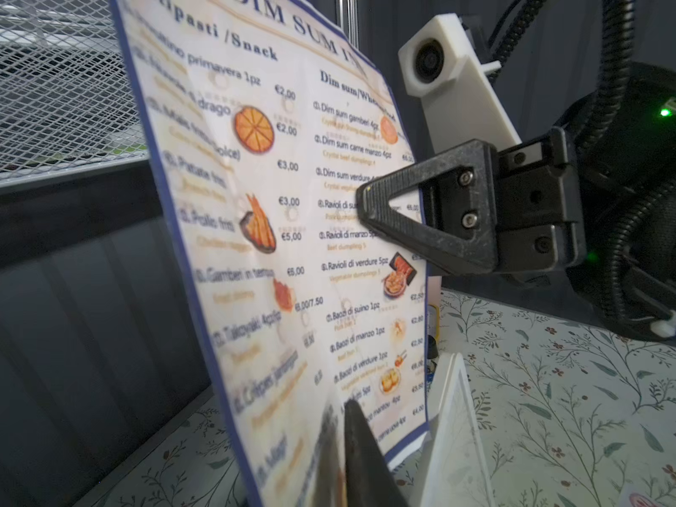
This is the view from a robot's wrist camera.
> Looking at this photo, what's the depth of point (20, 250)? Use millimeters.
260 mm
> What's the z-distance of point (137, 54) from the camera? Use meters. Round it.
0.06 m
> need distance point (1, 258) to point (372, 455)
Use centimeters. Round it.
38 cm
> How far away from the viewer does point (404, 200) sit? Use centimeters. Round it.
15 cm
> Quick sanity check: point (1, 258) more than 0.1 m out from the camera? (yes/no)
yes
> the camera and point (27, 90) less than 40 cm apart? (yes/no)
yes
